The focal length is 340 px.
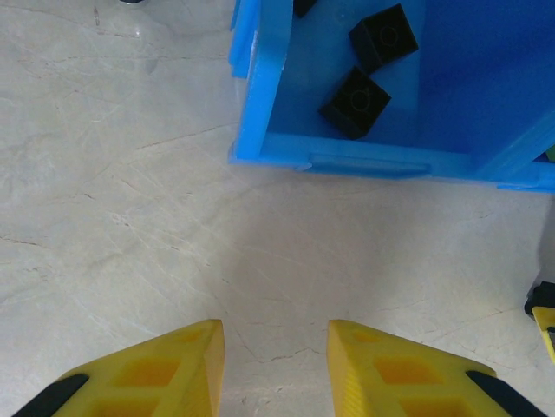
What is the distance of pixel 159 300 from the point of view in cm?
21.4

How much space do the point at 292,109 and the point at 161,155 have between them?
3.55 inches

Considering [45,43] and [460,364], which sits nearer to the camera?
[460,364]

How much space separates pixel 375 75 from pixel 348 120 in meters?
0.055

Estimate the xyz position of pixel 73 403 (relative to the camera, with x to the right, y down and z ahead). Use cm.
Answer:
(-3.2, 3.1, 5.5)

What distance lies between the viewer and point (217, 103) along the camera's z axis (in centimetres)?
22.0

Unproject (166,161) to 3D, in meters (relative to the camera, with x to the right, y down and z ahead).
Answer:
(-0.067, -0.030, 0.213)

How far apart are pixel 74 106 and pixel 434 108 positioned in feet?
0.760

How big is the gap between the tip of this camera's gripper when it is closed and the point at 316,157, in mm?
109

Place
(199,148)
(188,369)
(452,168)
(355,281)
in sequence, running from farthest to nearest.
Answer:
(355,281) > (199,148) > (452,168) > (188,369)

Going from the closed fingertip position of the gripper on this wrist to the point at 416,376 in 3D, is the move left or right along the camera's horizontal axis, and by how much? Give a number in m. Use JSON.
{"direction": "right", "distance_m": 0.029}

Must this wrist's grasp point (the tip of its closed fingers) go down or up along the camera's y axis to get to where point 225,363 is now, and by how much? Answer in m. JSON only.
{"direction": "down", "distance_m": 0.066}

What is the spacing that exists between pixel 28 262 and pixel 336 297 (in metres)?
0.195

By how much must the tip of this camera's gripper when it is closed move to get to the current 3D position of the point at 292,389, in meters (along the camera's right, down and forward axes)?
(0.013, 0.089, 0.142)

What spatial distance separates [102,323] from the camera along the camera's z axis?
206 mm

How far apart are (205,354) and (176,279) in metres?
0.153

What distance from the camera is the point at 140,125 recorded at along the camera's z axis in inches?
8.23

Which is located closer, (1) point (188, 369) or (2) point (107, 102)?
(1) point (188, 369)

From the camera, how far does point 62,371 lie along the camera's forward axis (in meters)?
0.201

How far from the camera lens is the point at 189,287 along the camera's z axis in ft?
0.714

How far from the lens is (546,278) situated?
0.938 ft

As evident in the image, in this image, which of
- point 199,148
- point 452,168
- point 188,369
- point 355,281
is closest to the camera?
point 188,369

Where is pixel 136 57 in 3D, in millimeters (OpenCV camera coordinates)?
(-84, -93, 208)

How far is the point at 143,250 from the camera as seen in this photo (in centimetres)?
21.1

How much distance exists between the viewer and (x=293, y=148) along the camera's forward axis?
0.574 ft

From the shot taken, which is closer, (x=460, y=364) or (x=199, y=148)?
(x=460, y=364)

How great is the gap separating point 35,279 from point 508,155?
0.276 m
